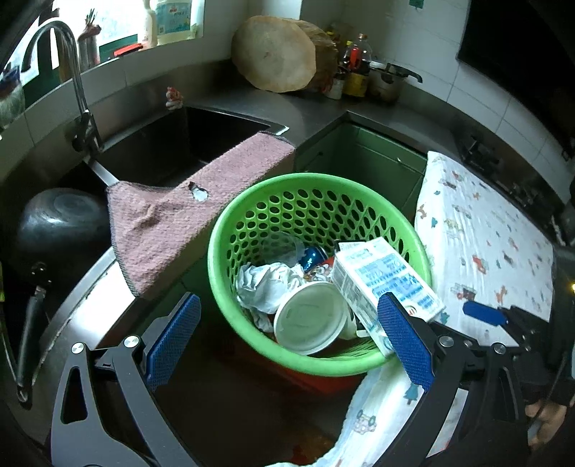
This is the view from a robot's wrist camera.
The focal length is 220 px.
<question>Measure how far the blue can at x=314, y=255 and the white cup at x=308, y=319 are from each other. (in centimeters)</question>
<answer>14.6</answer>
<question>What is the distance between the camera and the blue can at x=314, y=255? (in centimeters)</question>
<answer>37.7</answer>
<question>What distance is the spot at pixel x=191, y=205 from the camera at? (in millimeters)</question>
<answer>293</answer>
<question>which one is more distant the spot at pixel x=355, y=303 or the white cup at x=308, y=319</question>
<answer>white cup at x=308, y=319</answer>
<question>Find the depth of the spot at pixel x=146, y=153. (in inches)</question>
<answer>19.8</answer>
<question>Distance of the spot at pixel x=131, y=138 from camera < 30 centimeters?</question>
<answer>no</answer>
